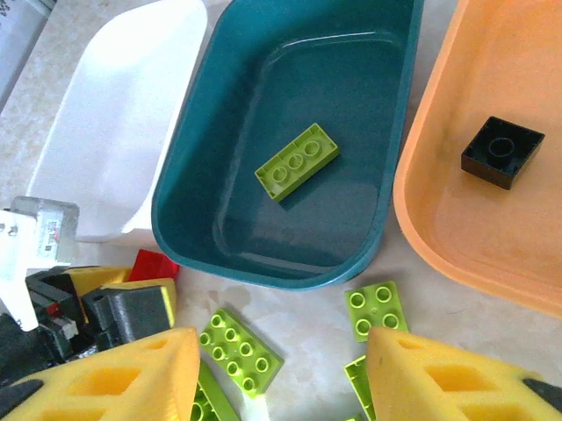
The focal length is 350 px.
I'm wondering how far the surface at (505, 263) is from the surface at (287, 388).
16.0cm

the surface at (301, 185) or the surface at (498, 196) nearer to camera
the surface at (498, 196)

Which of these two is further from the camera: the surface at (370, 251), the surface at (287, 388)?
the surface at (287, 388)

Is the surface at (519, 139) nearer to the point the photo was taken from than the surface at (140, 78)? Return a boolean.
true

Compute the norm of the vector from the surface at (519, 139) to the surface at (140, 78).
38.9cm

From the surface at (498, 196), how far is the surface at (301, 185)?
13.6cm

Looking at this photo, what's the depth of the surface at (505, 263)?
20.3cm

